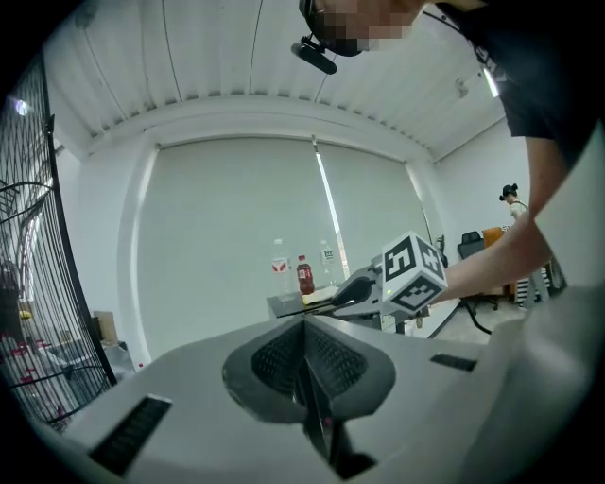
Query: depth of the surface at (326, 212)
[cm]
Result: I'd estimate 129.9 centimetres.
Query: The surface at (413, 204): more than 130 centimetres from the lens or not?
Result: yes
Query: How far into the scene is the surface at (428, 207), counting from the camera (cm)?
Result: Around 176.9 centimetres.
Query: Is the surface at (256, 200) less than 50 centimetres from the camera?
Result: no
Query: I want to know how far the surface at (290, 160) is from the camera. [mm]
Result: Estimated at 1322 millimetres.
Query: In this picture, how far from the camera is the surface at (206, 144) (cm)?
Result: 111.7 centimetres from the camera.
